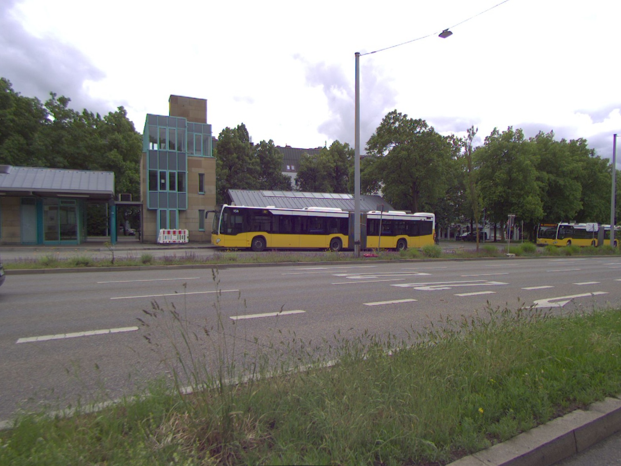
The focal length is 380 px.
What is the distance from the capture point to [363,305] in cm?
769

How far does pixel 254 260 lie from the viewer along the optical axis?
16.9 m

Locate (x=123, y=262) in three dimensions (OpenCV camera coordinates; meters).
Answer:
(-7.10, 1.08, 14.36)

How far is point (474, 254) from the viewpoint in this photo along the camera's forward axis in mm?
25138

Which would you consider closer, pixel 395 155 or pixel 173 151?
pixel 173 151

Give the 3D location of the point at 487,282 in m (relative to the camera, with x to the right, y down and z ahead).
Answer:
(5.43, 1.47, 11.83)

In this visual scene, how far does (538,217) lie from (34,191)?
58661 millimetres

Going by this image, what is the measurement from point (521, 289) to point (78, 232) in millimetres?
25461

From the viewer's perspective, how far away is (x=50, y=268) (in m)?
12.9

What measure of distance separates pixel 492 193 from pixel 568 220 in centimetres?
1086

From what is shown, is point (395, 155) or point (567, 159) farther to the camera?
point (567, 159)

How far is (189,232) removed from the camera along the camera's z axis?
28442 millimetres

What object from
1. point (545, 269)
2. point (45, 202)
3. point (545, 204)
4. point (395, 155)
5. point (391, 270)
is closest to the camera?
point (391, 270)

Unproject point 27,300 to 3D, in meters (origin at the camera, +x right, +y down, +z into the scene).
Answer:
(-5.75, 1.32, 7.62)

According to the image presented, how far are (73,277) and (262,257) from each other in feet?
26.1

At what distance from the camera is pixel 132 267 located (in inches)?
561

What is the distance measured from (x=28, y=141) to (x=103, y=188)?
28.8m

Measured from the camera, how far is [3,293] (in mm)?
8428

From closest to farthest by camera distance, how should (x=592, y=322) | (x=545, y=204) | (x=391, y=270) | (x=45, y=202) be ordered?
(x=592, y=322), (x=391, y=270), (x=45, y=202), (x=545, y=204)

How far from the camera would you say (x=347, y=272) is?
14.1 metres

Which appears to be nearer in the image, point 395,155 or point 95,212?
point 395,155

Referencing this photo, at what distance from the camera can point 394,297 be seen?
8.75 meters

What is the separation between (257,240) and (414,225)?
13647 mm
